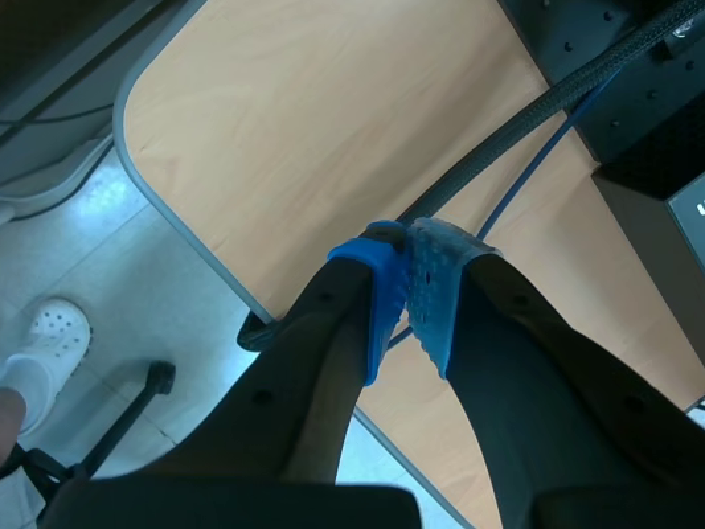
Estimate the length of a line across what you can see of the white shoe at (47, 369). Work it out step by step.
Real span ≈ 10.0 cm
Edges: (18, 353), (67, 380)
Span in pixels = √((67 - 18)² + (380 - 353)²) = 56 px
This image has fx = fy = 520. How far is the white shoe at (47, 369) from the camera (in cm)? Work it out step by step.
Depth = focal length · real span / span in pixels = 520 · 10.0 / 56 = 92.9 cm
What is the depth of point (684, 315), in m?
0.37
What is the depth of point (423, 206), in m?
0.31
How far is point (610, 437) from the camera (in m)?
0.06
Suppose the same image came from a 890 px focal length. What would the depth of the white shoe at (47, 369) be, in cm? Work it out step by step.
Depth = focal length · real span / span in pixels = 890 · 10.0 / 56 = 158.9 cm
